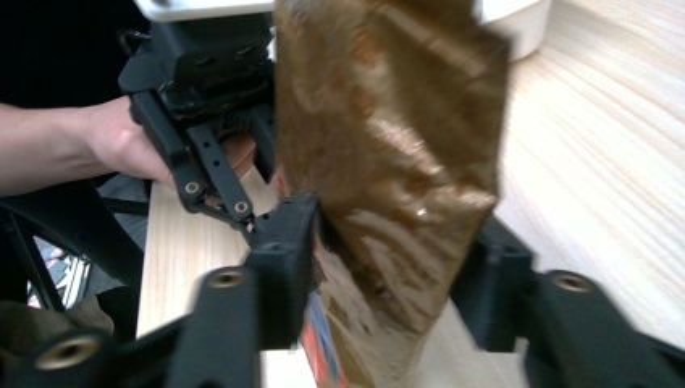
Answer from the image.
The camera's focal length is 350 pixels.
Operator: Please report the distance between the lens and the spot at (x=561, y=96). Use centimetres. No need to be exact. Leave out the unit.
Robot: 25
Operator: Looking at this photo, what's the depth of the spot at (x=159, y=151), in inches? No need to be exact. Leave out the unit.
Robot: 7
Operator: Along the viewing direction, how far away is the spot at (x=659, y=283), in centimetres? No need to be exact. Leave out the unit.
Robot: 16
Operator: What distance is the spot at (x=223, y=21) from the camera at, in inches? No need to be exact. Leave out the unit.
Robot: 6
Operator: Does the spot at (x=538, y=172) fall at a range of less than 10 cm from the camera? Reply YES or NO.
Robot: NO
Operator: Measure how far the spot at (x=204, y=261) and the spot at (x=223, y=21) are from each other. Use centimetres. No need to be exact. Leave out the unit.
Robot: 17
